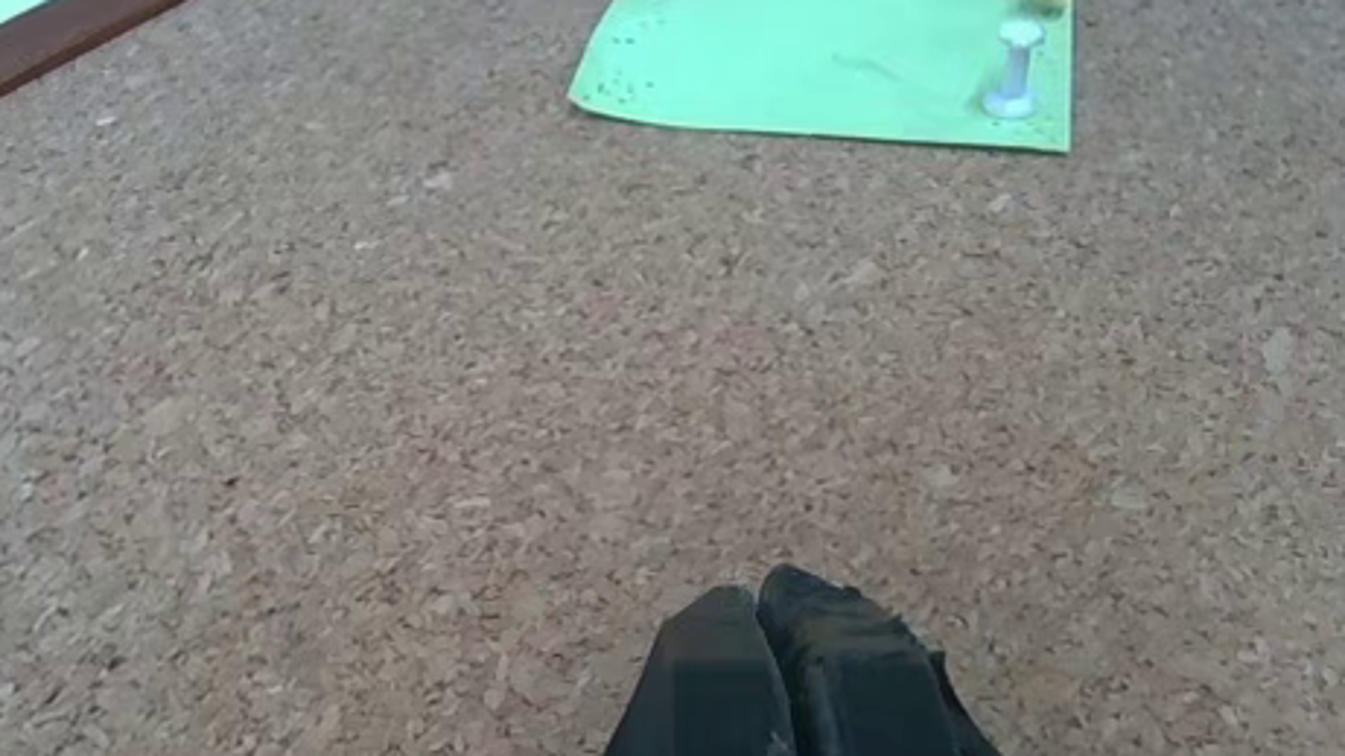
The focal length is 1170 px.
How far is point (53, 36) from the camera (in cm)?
19.1
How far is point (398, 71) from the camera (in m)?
0.182
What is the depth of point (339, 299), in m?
0.146
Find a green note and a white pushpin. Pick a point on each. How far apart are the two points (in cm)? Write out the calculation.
Green note: pixel (739, 48), depth ≈ 18.4 cm
White pushpin: pixel (1010, 100), depth ≈ 17.1 cm
Gap in the image plane ≈ 4.1 cm
Depth gap = 18.4 - 17.1 = 1.3 cm
Distance = √(gap in the image plane² + depth gap²) = √(4.1² + 1.3²) = 4.3 cm
